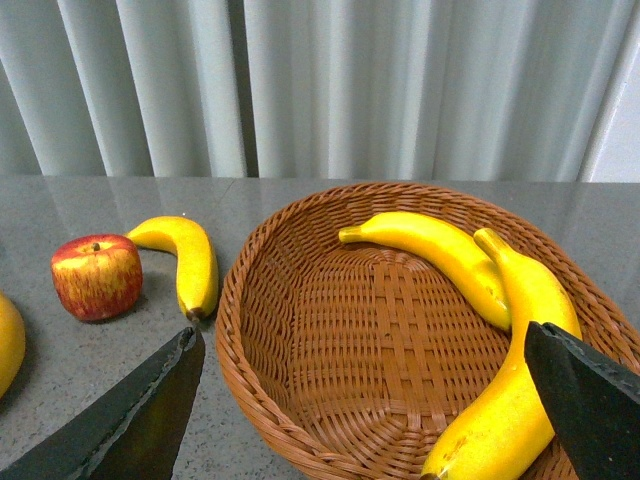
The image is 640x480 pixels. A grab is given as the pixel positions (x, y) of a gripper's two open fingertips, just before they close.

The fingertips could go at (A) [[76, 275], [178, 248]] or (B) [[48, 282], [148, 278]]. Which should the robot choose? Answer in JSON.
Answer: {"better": "B", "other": "finger_hits_object"}

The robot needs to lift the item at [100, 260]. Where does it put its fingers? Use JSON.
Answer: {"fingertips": [[42, 295], [153, 262]]}

